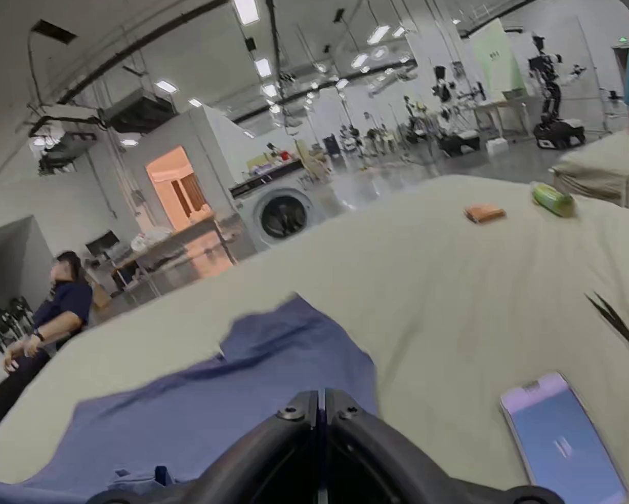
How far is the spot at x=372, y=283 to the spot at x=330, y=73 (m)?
Best guess: 8.651m.
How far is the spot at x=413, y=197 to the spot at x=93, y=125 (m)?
Best guess: 7.460m.
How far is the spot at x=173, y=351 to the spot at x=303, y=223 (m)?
Best guess: 1.742m.
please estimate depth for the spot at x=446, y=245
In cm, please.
Estimated at 56.5cm.
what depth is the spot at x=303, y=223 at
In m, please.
Depth: 2.271m.
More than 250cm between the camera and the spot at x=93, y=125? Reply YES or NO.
YES
